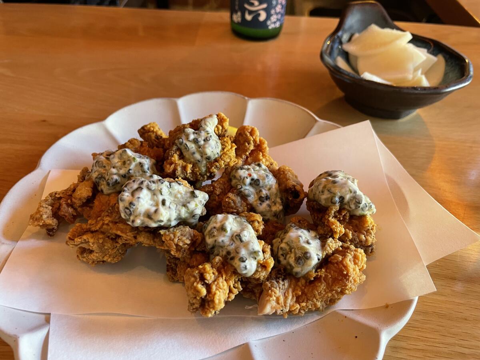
- the fried chicken piece at x=126, y=236 end-to-end length: 7.8 cm
